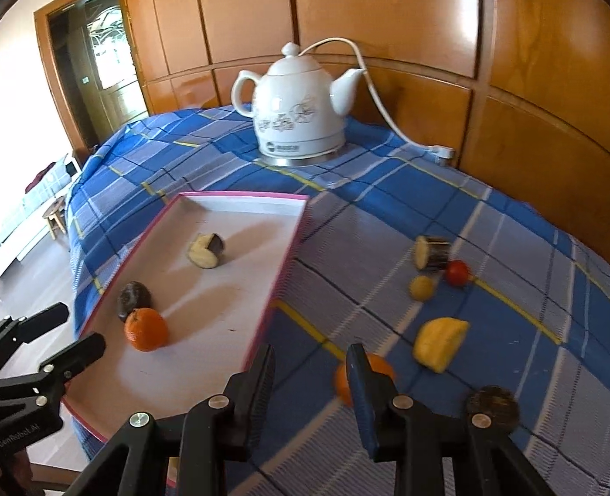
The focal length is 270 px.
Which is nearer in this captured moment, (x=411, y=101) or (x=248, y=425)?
(x=248, y=425)

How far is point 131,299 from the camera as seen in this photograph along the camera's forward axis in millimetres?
223

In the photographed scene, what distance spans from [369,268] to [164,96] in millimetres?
1329

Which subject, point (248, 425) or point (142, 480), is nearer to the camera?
point (142, 480)

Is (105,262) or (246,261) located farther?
(105,262)

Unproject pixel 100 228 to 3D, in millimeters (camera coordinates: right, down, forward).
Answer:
(-348, -44, 360)

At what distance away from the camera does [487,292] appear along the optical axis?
0.754ft

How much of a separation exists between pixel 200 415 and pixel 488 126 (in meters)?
0.492

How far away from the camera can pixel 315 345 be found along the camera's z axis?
0.208 metres

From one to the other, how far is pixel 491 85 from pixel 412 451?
46.8 centimetres

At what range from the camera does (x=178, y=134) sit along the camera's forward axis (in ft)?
2.145

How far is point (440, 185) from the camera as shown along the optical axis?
357mm

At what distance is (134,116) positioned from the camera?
10.411 feet

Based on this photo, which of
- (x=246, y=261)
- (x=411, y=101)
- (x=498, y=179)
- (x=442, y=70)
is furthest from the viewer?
(x=411, y=101)

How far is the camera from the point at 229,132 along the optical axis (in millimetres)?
517

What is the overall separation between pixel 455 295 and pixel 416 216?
116 millimetres

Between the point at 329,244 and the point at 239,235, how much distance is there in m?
0.105

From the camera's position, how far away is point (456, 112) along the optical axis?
0.357 metres

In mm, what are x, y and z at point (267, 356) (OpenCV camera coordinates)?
(-16, 43, 101)

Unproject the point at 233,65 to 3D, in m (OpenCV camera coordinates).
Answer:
(-0.208, -0.544, 0.639)

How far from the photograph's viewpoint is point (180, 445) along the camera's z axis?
5.5cm

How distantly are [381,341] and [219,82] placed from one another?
2.882ft

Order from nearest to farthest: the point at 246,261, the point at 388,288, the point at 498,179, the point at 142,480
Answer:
the point at 142,480
the point at 388,288
the point at 246,261
the point at 498,179
